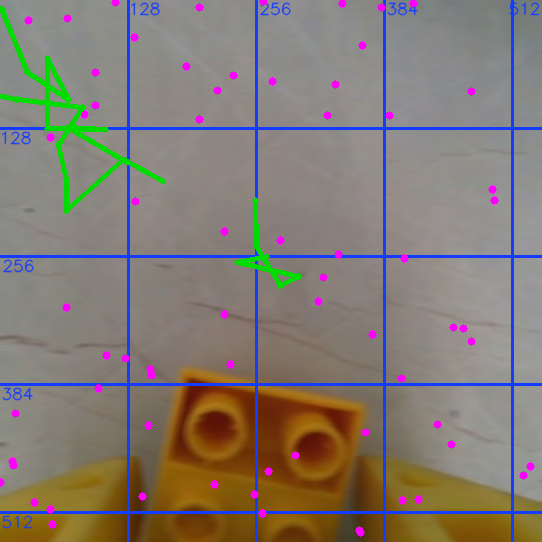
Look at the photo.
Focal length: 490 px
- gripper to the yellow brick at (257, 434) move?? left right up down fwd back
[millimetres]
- Right 2 millimetres, then up 14 millimetres, then back 2 millimetres.
